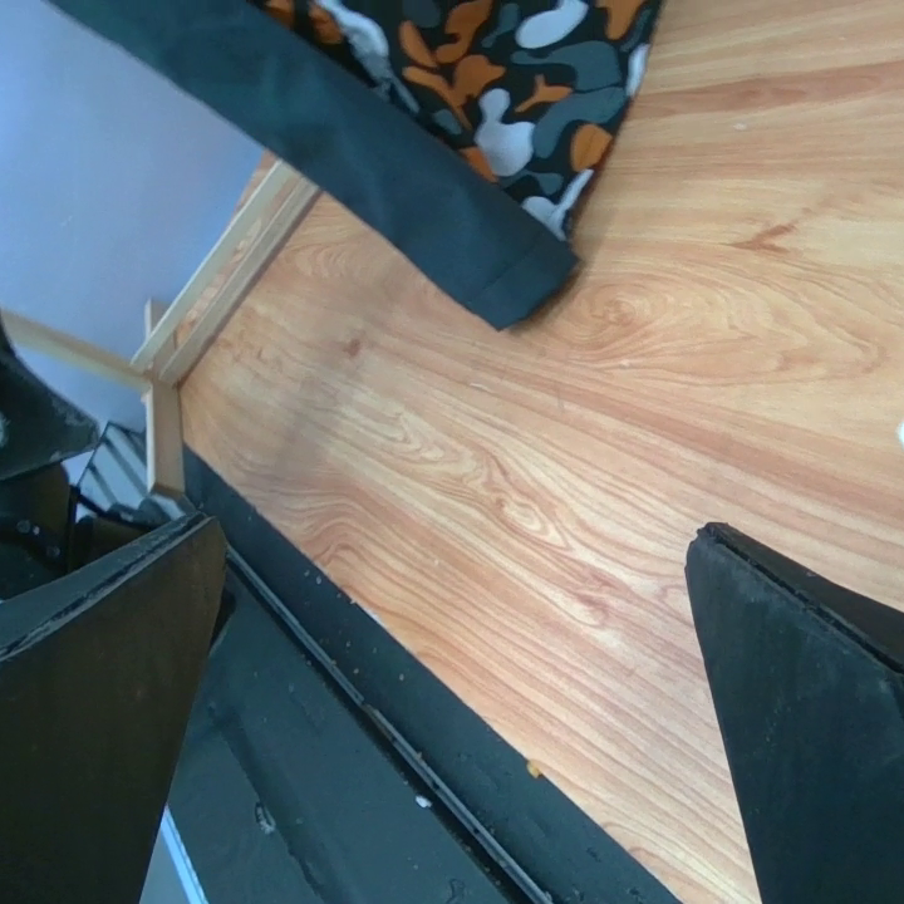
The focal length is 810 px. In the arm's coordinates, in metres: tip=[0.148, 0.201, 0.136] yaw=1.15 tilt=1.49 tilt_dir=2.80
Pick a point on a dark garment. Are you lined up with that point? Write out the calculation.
Dark garment: at (207, 42)
Spot straight below the gripper: (787, 687)
Gap right in the image ≈ -0.095 m
Gap up in the image ≈ 0.236 m
Image right, in the arm's axes = (cos(yaw), sin(yaw)) = (cos(1.15), sin(1.15)) = (0.408, 0.913)
Image up, in the arm's axes = (-sin(yaw), cos(yaw)) = (-0.913, 0.408)
Move = gap right × image right + gap up × image up = -0.095 × (0.408, 0.913) + 0.236 × (-0.913, 0.408) = (-0.254, 0.010) m
Target = tip + move = (0.148, 0.201) + (-0.254, 0.010) = (-0.106, 0.211) m
Distance to move = √((-0.254)² + 0.010²) = 0.254 m
Lined up (within 0.02 m)? 0.254 ≥ 0.02, so no
